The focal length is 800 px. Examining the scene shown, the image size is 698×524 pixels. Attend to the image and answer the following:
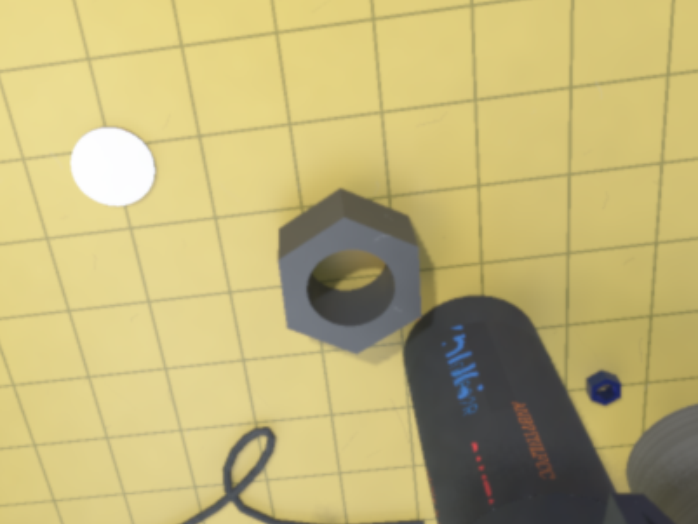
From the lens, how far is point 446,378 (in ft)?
0.730

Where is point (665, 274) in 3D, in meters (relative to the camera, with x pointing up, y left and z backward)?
(-0.003, -0.095, -0.251)

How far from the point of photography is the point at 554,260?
24.7 cm

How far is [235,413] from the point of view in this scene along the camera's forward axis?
26.8 cm

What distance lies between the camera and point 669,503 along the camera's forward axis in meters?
0.253

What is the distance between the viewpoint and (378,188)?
232mm

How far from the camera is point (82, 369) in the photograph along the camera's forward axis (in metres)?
0.256

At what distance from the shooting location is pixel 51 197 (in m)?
0.226

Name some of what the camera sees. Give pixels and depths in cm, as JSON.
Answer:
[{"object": "nut", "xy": [349, 307], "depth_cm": 23.8}, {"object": "coin", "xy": [114, 166], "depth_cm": 22.1}, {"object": "bottle", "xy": [510, 479], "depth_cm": 18.4}]

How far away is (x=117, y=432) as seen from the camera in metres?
0.269

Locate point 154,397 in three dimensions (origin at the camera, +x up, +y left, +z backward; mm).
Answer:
(-45, 65, -263)

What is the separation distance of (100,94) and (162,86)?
1.8 cm
